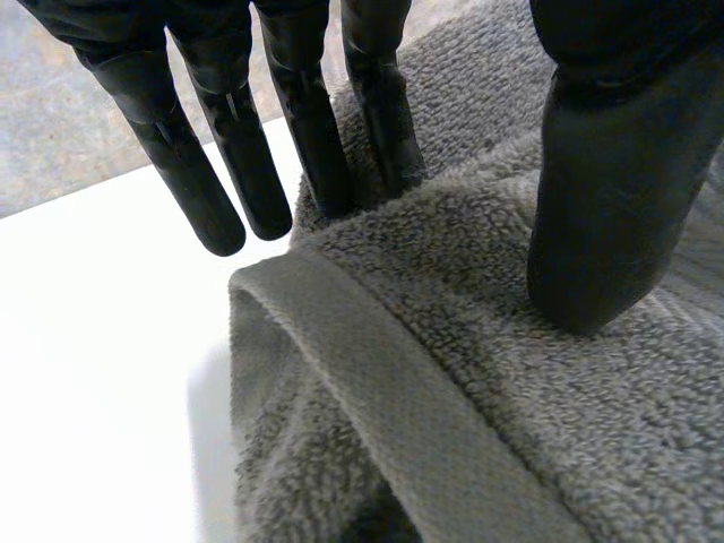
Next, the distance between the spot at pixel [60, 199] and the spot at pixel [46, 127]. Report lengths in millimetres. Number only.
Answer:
86
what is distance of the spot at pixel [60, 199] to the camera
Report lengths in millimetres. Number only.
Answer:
514
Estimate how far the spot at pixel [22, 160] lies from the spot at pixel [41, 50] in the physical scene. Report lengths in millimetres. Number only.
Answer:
126
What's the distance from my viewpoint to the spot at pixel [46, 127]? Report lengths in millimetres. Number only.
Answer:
514
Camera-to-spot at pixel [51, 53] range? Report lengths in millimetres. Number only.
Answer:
487
